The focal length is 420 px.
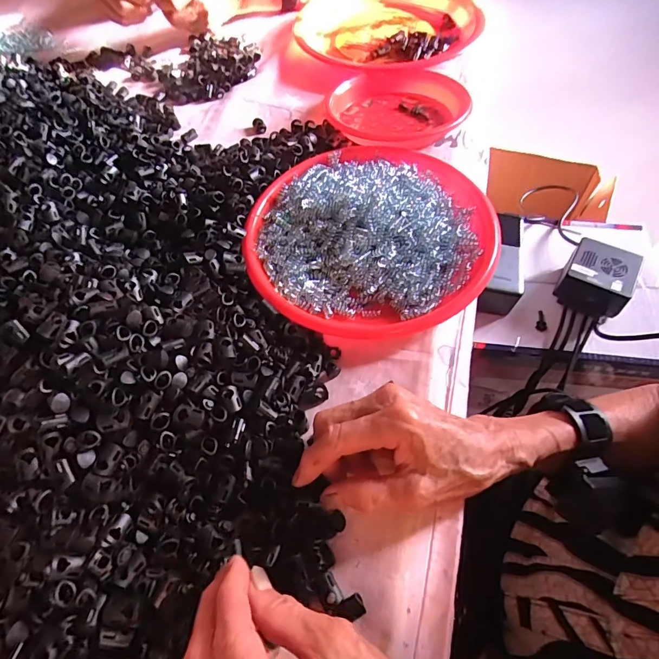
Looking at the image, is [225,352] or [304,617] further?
[225,352]

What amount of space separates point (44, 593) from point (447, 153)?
1.687ft

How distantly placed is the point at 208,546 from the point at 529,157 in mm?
1010

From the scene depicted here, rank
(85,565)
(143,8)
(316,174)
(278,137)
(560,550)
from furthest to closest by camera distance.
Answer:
(143,8) > (278,137) > (316,174) > (560,550) > (85,565)

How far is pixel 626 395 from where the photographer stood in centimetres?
36.0

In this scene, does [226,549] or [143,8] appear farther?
[143,8]

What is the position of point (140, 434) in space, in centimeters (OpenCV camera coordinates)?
(-12.8, 7.1, 28.5)

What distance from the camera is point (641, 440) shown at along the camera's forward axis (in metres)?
0.326

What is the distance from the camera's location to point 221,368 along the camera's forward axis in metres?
0.323

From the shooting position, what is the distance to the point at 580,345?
0.508m

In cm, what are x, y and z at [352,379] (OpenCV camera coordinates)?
(1.9, 4.1, 34.0)

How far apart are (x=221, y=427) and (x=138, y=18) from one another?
626 millimetres

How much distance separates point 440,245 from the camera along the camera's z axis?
38.0 cm

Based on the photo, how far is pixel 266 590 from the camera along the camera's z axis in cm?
22.3

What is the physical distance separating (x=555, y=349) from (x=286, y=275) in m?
0.347

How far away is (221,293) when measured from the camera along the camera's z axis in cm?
35.0

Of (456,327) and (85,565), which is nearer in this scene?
(85,565)

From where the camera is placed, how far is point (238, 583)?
0.710 ft

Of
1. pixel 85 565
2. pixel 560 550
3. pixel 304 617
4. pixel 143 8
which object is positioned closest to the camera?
pixel 304 617

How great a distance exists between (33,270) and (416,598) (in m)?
0.402

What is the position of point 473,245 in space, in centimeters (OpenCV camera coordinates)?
(13.0, -7.5, 37.9)

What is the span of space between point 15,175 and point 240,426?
1.128 ft

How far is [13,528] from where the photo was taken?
252 mm
